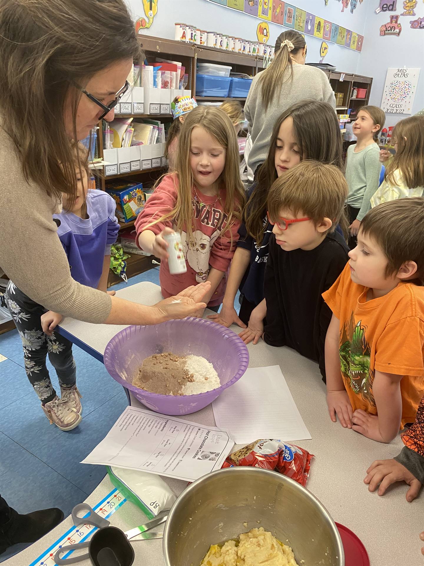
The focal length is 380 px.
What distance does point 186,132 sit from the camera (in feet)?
4.90

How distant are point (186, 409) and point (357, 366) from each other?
47 centimetres

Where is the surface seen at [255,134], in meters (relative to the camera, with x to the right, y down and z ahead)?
(0.28, -0.94, 2.41)

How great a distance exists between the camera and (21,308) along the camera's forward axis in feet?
5.17

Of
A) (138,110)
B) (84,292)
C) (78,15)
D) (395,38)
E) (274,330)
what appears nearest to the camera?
(78,15)

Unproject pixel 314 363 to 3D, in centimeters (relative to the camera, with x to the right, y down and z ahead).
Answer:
(34, 26, 125)

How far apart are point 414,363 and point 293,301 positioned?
1.56 ft

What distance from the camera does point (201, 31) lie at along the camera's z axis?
3.49 meters

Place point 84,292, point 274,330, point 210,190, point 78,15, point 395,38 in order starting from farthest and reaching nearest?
point 395,38 → point 210,190 → point 274,330 → point 84,292 → point 78,15

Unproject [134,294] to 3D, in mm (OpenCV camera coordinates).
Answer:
(-328, 49, 1618)

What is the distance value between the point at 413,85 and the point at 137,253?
562 cm

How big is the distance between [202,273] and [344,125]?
5.60 metres

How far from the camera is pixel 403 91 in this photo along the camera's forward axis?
639 centimetres

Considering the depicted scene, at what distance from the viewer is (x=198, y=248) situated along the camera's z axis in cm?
161

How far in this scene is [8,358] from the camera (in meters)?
2.40

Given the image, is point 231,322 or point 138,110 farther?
point 138,110

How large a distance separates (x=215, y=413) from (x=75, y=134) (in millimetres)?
773

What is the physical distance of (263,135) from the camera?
7.55 ft

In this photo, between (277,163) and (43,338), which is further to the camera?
(43,338)

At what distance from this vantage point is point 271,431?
38.1 inches

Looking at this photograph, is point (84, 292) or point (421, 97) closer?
point (84, 292)

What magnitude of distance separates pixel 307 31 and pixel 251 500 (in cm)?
615

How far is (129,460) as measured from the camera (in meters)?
0.84
